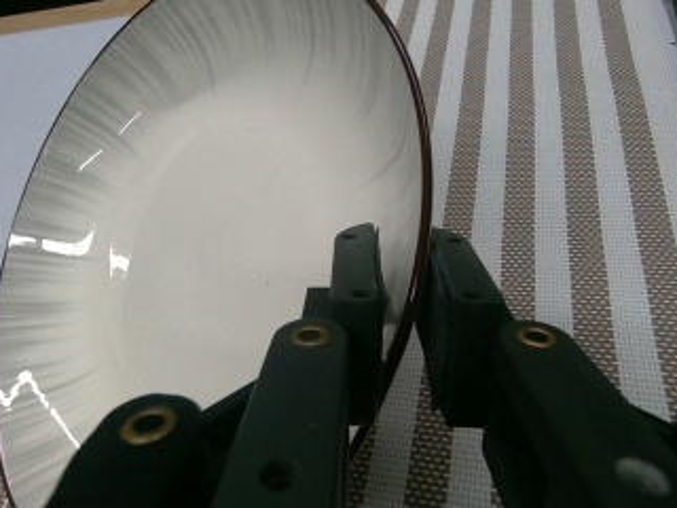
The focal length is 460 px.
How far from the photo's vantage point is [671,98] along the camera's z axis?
18.7 cm

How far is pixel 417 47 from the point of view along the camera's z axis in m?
0.258

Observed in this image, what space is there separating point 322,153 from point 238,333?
2.60 inches

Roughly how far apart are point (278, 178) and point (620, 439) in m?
0.130

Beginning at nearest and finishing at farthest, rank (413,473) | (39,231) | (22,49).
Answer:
1. (413,473)
2. (39,231)
3. (22,49)

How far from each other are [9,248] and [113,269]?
0.122ft

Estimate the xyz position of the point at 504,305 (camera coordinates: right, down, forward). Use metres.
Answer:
(0.027, 0.008, 0.073)

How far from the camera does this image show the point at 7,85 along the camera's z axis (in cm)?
38.6

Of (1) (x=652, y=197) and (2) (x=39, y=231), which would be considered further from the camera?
(2) (x=39, y=231)

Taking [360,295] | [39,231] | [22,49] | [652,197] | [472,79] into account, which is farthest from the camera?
[22,49]

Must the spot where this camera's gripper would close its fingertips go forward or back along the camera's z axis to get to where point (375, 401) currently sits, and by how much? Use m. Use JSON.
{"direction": "back", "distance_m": 0.034}

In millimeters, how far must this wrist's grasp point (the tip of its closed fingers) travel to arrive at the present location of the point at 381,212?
18

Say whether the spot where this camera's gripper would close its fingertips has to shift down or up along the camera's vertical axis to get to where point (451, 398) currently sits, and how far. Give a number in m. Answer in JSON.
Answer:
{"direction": "down", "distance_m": 0.018}

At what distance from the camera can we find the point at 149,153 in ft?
0.606

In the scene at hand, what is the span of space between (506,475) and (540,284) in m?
0.098

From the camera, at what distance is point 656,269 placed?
0.469 feet

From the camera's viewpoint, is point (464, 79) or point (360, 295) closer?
point (360, 295)

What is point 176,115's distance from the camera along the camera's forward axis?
17.9 cm

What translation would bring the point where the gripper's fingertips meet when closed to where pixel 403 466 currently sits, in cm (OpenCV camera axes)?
(0.4, 5.3, 1.6)

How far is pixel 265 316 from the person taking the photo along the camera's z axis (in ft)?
0.494

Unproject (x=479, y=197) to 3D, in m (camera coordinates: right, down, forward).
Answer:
(0.056, -0.022, 0.180)

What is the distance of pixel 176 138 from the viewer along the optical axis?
181mm

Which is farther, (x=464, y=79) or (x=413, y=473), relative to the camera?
(x=464, y=79)

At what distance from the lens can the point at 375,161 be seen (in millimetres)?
120

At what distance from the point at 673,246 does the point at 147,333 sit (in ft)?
0.617

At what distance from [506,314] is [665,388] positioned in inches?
3.29

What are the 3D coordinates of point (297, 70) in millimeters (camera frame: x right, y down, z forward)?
(-13, -59, 148)
